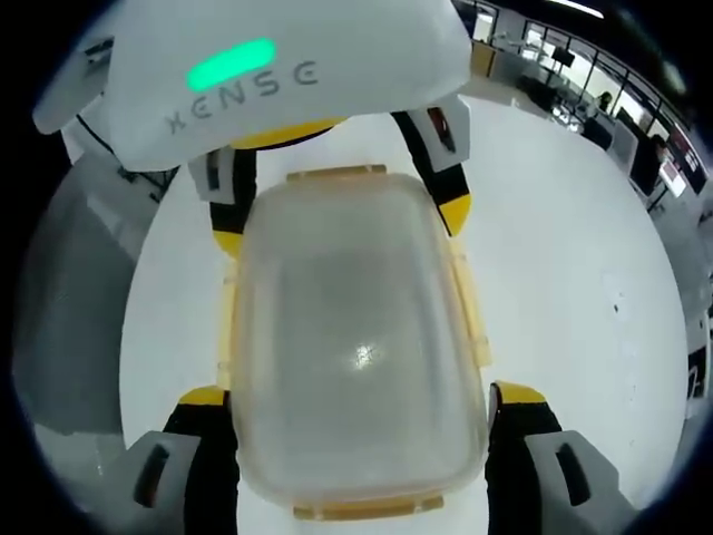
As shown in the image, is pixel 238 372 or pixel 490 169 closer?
pixel 238 372

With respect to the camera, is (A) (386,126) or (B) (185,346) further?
(A) (386,126)

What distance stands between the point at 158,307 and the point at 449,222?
0.873ft

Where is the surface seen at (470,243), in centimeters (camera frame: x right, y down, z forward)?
(10.1, -2.9, 19.8)

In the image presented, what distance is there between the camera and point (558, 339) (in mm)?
155

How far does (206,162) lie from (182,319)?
157mm

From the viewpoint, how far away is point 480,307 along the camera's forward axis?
17.2cm

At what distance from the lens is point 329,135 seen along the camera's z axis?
0.277 meters

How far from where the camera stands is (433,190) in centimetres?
10.9

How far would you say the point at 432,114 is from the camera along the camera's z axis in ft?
0.253

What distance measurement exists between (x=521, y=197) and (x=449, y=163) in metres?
0.213

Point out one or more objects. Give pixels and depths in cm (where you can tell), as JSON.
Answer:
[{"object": "container", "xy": [357, 357]}, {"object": "table", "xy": [557, 256], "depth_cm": 19.3}]

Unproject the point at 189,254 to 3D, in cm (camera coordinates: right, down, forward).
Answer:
(-17.6, -2.2, 19.8)

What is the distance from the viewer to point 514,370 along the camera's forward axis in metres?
0.148

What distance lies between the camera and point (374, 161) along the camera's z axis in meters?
0.249

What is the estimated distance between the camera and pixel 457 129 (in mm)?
79

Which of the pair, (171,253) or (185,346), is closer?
(185,346)

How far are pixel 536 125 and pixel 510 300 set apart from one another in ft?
1.646
